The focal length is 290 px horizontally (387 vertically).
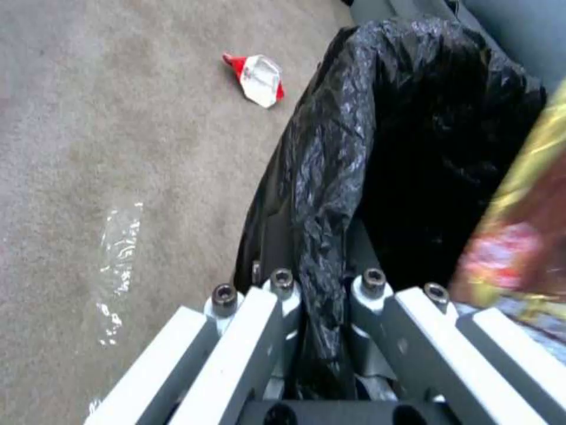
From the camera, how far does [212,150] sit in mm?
574

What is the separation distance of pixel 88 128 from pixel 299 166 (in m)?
0.483

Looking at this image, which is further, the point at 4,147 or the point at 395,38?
the point at 4,147

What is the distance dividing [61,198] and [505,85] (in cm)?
49.5

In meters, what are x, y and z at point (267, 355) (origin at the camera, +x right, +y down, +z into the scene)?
(-0.004, 0.029, 0.078)

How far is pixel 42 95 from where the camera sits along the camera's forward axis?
0.447 metres

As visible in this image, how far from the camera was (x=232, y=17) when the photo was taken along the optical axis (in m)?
0.854

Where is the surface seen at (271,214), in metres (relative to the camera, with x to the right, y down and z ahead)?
(-0.005, 0.001, 0.121)

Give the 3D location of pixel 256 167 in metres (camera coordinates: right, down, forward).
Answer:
(-0.055, -0.071, 0.614)

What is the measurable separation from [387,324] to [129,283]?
1.291 feet

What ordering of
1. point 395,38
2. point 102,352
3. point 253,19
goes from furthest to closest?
point 253,19
point 102,352
point 395,38

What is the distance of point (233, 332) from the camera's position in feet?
0.238

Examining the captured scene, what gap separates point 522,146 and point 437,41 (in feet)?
0.305

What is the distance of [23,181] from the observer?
14.92 inches

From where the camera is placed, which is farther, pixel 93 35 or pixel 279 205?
pixel 93 35

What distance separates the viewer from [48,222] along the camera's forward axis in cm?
37.3

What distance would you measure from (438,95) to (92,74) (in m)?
0.569

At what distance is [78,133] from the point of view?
0.449 meters

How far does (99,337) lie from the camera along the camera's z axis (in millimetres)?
345

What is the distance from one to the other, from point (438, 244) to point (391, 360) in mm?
181

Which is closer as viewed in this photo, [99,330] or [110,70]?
[99,330]

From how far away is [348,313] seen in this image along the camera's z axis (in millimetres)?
94

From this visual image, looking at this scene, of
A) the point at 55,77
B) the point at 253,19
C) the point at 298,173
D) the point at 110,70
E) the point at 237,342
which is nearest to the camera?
the point at 237,342
